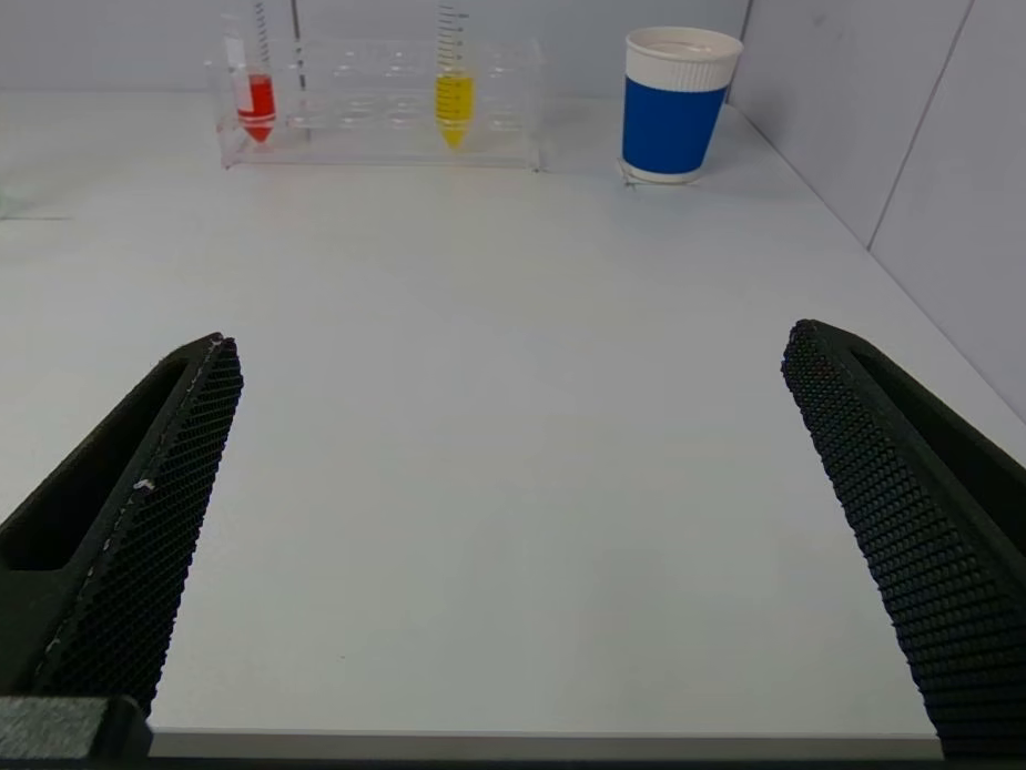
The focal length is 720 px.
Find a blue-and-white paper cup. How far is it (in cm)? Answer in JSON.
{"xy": [680, 63], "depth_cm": 46.1}
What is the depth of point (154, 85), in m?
0.674
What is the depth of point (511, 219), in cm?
47.7
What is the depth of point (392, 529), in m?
0.273
